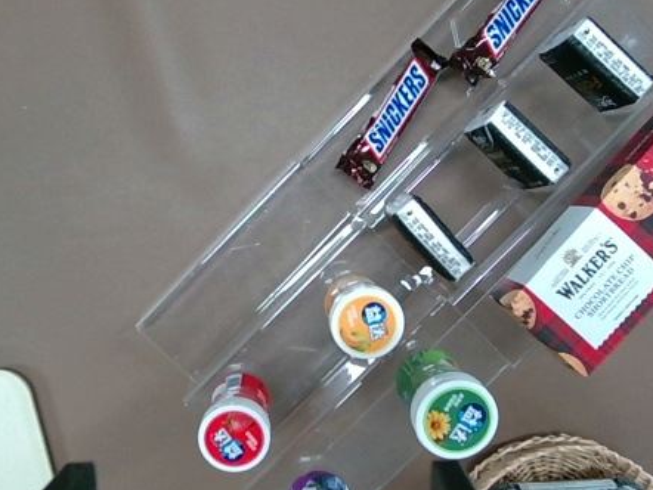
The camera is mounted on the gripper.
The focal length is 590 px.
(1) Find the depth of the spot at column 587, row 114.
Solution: Approx. 56.8 centimetres
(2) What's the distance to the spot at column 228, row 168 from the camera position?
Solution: Approx. 56.2 centimetres
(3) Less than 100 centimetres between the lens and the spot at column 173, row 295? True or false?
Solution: True
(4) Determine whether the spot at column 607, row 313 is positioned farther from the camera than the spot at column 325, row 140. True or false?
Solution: False
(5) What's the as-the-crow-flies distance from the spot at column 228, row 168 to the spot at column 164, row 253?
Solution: Approx. 10.2 centimetres
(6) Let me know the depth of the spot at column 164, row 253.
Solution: Approx. 56.2 centimetres
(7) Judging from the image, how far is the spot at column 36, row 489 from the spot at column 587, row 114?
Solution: Approx. 67.1 centimetres
